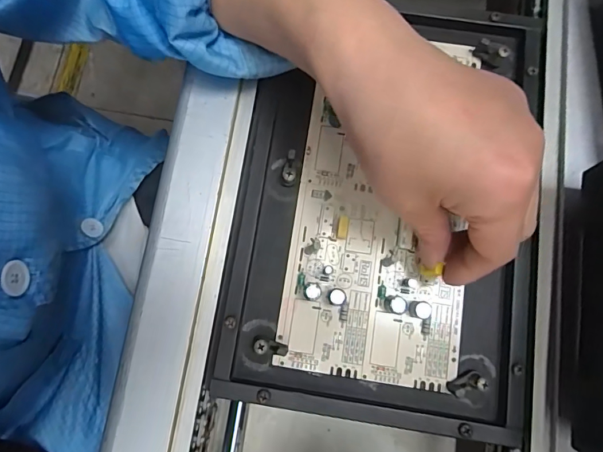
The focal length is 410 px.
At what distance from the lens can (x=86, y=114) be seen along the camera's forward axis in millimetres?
461

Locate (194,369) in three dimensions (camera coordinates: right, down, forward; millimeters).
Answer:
(-60, 80, 233)

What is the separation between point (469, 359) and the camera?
0.781 feet

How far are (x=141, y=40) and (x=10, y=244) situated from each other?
137mm

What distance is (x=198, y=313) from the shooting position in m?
0.237

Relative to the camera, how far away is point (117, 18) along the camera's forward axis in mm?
235

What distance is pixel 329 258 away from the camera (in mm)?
247

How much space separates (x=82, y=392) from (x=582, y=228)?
0.415 metres

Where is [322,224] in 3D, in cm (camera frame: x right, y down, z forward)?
(1.3, -0.1, 25.0)

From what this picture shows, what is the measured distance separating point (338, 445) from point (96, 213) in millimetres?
308

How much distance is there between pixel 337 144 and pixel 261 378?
147mm

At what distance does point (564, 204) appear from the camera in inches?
9.70

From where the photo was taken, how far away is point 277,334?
0.241m

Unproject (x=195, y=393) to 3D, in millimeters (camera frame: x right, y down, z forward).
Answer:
(-59, 93, 234)

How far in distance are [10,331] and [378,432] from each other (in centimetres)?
26.7

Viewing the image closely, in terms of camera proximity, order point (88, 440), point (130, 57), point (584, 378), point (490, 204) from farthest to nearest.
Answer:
point (130, 57)
point (88, 440)
point (584, 378)
point (490, 204)

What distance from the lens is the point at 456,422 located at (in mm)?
224

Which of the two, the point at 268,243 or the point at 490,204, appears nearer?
the point at 490,204

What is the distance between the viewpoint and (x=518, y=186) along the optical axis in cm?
15.2

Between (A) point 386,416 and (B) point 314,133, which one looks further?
(B) point 314,133

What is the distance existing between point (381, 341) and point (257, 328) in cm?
7.2

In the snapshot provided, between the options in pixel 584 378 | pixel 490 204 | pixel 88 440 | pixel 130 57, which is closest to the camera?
pixel 490 204

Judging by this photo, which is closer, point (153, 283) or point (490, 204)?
point (490, 204)
